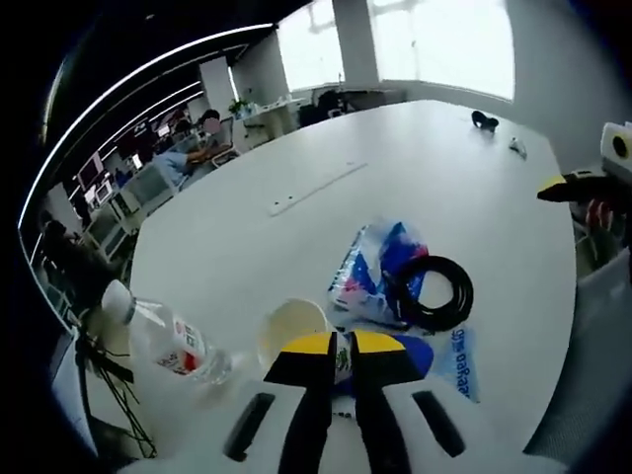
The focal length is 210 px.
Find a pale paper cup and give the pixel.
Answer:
(292, 325)

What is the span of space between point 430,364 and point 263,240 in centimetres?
33.3

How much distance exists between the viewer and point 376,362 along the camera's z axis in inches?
2.81

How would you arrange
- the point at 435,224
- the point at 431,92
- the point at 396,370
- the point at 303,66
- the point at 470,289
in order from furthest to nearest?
the point at 303,66
the point at 431,92
the point at 435,224
the point at 470,289
the point at 396,370

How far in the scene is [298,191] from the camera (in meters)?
0.477

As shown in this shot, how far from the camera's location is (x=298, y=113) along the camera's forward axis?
225.5cm

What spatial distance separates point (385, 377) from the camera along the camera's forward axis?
6.2 cm

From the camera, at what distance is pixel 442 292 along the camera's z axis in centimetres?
24.1

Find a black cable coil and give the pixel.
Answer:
(432, 292)

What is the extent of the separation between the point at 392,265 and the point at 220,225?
1.295 ft

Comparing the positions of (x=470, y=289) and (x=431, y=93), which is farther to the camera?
(x=431, y=93)

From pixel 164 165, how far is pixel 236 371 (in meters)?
1.899

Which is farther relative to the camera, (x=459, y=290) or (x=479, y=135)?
(x=479, y=135)

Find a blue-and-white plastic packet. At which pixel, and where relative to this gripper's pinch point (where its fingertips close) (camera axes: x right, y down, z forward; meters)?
(370, 272), offset (0.038, -0.021, 0.088)

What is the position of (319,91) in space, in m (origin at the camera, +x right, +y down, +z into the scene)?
(-0.229, -2.064, 2.282)

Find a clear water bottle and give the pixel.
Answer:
[168, 340]

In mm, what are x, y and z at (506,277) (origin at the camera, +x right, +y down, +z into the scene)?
(250, 51, 230)

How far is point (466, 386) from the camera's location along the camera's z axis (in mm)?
140

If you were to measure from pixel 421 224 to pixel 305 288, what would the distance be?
21.7 cm

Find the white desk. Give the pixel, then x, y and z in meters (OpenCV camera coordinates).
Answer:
(395, 178), at (0.137, -0.152, 0.456)

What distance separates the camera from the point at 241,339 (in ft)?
0.785

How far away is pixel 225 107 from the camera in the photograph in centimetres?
374.6
